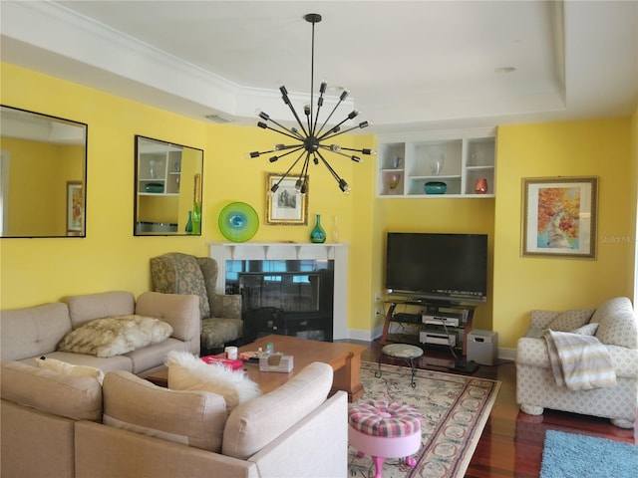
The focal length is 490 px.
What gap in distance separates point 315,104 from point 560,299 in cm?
344

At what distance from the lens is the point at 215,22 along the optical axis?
3670 mm

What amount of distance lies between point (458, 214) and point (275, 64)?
3.18 metres

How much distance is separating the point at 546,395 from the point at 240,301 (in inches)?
120

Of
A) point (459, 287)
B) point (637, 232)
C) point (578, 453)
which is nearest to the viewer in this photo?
point (578, 453)

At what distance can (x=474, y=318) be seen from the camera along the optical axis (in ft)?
20.8

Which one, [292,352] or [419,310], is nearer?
[292,352]

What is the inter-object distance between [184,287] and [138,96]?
1903mm

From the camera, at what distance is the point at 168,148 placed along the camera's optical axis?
5246 mm

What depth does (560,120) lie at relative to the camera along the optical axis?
5320 mm

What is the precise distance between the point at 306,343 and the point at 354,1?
9.06 feet

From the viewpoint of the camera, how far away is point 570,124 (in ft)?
17.4

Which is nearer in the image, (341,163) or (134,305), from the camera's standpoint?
(134,305)

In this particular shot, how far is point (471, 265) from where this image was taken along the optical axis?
5977 mm

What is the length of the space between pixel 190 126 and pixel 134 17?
2.00 meters

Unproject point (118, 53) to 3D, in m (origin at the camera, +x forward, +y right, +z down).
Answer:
(3.99, -1.62, -1.50)

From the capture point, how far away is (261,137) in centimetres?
601

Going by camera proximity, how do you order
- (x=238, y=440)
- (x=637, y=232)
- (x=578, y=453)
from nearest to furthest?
(x=238, y=440)
(x=578, y=453)
(x=637, y=232)

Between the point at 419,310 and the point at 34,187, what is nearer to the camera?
the point at 34,187

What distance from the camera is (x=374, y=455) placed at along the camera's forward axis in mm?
2797

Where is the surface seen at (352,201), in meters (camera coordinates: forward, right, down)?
(6.47, 0.44, -0.49)

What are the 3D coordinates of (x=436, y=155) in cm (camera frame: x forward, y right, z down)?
(643, 153, -108)

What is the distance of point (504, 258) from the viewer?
563 centimetres
